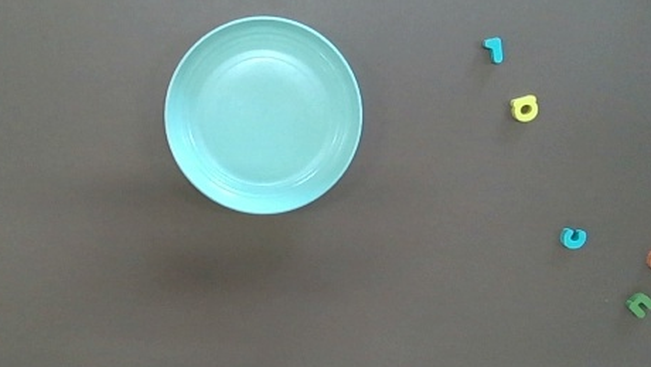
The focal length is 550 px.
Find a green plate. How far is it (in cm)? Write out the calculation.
Position in the image: (265, 115)
Endpoints: (164, 115), (363, 115)
Size in pixels = 363 − 164 = 199 px
Physical size ≈ 19.7 cm
Depth = focal length × physical size ÷ size in pixels = 550 × 19.7 ÷ 199 = 54.4 cm
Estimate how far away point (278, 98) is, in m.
0.565
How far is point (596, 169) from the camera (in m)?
0.584
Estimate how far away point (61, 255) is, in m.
0.603
